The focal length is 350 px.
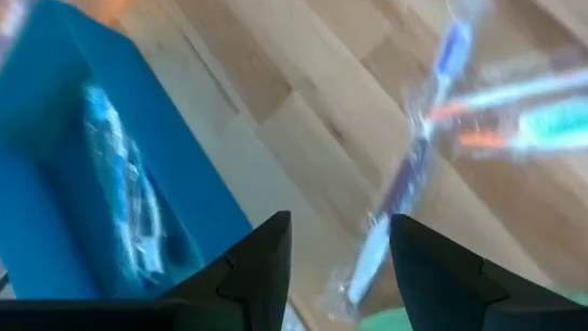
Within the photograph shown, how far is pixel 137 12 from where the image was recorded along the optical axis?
0.325 metres

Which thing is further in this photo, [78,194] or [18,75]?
[78,194]

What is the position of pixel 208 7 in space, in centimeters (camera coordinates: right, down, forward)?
(-6.7, -12.6, 28.5)

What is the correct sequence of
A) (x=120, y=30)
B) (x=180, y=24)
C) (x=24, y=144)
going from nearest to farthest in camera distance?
(x=180, y=24) < (x=120, y=30) < (x=24, y=144)

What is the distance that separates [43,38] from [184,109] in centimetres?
12.4

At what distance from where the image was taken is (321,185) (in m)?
0.236

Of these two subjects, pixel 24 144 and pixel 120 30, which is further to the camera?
pixel 24 144

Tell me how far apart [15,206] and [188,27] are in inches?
9.05

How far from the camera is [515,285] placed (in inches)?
2.39

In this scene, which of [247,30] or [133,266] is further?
[133,266]

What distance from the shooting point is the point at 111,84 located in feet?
0.828

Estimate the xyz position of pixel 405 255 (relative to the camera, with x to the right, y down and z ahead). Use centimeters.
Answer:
(3.0, 2.4, 9.2)

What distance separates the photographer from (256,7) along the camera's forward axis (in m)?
0.263

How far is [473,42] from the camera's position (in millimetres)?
191

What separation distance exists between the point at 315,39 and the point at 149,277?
22.8cm

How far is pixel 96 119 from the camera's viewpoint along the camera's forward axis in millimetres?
322

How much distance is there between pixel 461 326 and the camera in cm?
6.4

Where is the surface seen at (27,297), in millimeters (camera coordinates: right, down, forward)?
(-215, 107, 291)

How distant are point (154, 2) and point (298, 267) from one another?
257 mm

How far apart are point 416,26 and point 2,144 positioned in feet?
1.265

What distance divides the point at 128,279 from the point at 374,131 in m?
0.248

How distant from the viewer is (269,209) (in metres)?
0.255

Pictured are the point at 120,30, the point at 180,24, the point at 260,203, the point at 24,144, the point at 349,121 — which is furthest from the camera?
the point at 24,144
